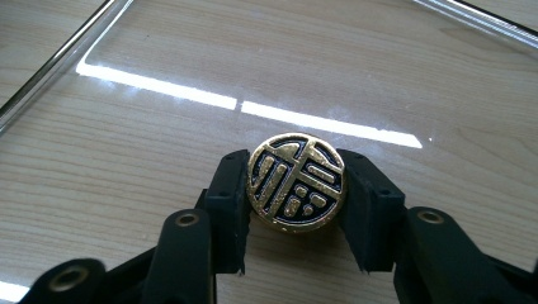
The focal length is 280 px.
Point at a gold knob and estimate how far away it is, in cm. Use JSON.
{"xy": [296, 183], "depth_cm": 8.5}
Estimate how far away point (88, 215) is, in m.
0.11
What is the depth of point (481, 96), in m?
0.13
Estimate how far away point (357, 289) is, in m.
0.11
